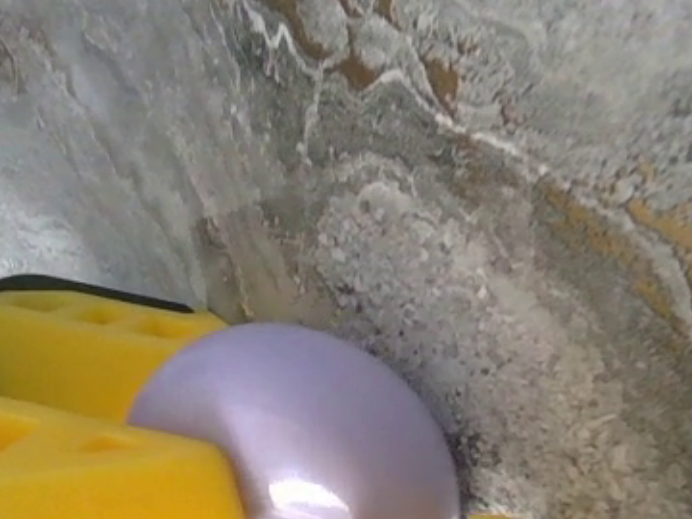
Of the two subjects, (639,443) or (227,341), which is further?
(227,341)

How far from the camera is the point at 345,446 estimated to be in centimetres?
9.4

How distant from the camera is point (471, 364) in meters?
0.10

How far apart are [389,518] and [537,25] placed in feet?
0.20

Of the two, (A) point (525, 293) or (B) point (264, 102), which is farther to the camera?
(B) point (264, 102)

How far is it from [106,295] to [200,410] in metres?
0.06

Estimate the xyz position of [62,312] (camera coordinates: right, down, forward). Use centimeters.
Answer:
(-4.9, 0.9, 13.4)

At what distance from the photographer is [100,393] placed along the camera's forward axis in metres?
0.13

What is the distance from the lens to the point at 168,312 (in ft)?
0.46

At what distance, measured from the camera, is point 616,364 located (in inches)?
3.13

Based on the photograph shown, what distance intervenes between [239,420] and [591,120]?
2.21 inches

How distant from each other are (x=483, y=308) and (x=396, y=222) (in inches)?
0.68

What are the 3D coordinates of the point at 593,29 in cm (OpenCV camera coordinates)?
(2.4, -2.3, 7.2)

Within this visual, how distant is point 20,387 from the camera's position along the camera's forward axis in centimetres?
13.0

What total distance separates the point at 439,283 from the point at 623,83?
0.04 m

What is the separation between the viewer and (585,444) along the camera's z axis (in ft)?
0.28

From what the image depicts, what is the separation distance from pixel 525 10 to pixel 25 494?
2.86 inches

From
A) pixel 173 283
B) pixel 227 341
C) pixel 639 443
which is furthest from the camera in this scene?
pixel 173 283

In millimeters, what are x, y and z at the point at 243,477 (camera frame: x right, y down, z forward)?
(-13, 28, 96)

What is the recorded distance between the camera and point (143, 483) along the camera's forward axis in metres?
0.09

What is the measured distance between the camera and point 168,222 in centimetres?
15.4

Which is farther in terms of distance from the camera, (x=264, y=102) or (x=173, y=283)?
(x=173, y=283)

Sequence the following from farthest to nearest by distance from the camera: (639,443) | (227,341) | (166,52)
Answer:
(166,52) → (227,341) → (639,443)
